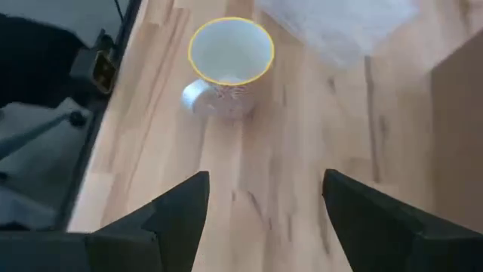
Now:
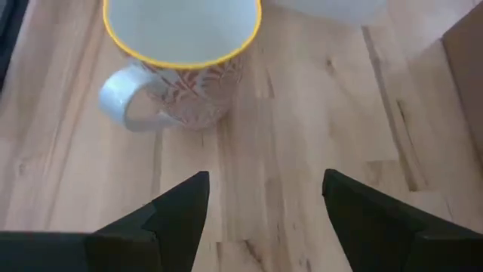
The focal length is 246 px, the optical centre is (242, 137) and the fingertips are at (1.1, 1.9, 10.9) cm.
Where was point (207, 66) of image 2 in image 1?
[238, 84]
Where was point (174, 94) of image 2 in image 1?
[219, 96]
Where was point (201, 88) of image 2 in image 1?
[234, 95]
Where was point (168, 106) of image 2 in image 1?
[215, 102]
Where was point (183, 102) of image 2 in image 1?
[223, 101]
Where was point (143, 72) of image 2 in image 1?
[204, 83]
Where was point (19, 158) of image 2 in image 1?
[122, 124]
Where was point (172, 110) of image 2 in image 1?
[217, 105]
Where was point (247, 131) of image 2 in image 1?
[263, 125]
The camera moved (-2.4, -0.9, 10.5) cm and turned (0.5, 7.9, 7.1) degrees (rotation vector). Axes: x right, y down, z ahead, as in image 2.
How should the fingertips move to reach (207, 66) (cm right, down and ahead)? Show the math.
In image 1: (238, 84)
Lens distortion: small
Without the rotation = (238, 84) rotated by (-0.5, -7.9, -7.1) degrees = (197, 89)
Parallax in y = 89 - 66 = 23 px
Pixels from centre = 89 - 137 = -48 px
Depth = (focal length · move down - pixels from centre · move ahead) / parallax = (246 · (-0.9) - (-48) · 10.5) / 23 = (-221.4 - (-504)) / 23 = 282.6 / 23 = 12.3 cm
Right of the camera = (x - centre x) · depth / focal length = (207 - 242) · 12.3 / 246 = -1.8 cm
Down from the camera = (y - centre y) · depth / focal length = (66 - 137) · 12.3 / 246 = -3.6 cm
Offset = (right, down, depth) - fingertips = (-1.8, -3.6, 12.3) - (1.1, 1.9, 10.9) = (-2.9, -5.5, 1.4) cm
Is that point where the fingertips would close? no
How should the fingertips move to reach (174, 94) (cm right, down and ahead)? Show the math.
In image 1: (219, 96)
Lens distortion: small, but the point shifts too little to triangulate reliably
Depth by eye ≈ 14.4 cm
Right of the camera = (x - centre x) · depth / focal length = (174 - 242) · 14.4 / 246 = -4.0 cm
Down from the camera = (y - centre y) · depth / focal length = (94 - 137) · 14.4 / 246 = -2.5 cm
Offset = (right, down, depth) - fingertips = (-4.0, -2.5, 14.4) - (1.1, 1.9, 10.9) = (-5.1, -4.4, 3.5) cm
Is that point where the fingertips would close? no
